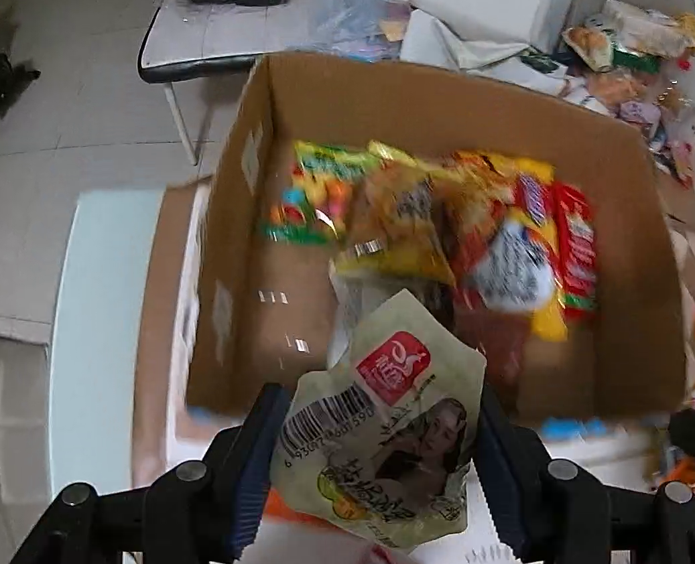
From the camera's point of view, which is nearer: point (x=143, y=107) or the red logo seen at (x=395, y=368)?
The red logo seen at (x=395, y=368)
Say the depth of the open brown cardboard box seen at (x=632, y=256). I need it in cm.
Approximately 30.0 centimeters
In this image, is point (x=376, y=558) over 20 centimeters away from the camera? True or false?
True
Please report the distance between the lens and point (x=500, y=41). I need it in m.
Approximately 0.737 meters
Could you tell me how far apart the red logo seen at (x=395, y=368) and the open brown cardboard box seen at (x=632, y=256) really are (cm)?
Approximately 31.3 centimeters
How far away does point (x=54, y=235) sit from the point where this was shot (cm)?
Approximately 103.9 centimeters
